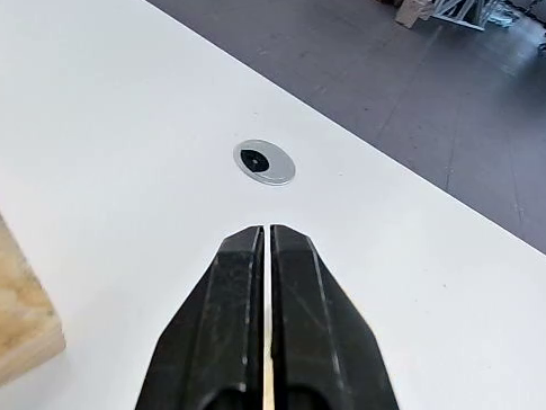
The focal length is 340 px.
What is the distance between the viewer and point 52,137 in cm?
24.7

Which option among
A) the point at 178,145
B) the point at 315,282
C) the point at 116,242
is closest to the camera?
the point at 315,282

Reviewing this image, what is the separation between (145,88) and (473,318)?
13.91 inches

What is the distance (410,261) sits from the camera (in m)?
0.30

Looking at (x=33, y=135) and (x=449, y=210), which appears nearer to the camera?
(x=33, y=135)

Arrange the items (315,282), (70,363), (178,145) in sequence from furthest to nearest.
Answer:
(178,145)
(70,363)
(315,282)

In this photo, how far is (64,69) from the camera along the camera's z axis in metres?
0.31

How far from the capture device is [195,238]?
0.23 m

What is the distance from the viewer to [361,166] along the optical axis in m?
0.37

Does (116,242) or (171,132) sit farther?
(171,132)

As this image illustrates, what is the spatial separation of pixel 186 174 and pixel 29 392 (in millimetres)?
170

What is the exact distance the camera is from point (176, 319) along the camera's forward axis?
63 mm

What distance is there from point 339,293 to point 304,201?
0.778 feet

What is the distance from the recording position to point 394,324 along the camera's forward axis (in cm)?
24.5

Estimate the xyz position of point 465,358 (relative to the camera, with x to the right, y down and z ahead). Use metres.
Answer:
(0.139, 0.111, 0.246)

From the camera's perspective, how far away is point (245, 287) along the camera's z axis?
0.07 metres

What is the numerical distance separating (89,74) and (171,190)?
0.15m

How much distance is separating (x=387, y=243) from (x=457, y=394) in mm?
122

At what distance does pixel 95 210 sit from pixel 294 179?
0.556ft

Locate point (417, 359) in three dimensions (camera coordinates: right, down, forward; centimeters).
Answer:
(9.8, 10.6, 23.2)

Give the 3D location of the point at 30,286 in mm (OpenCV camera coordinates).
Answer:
(-108, 36, 151)

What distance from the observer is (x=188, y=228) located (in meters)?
0.23
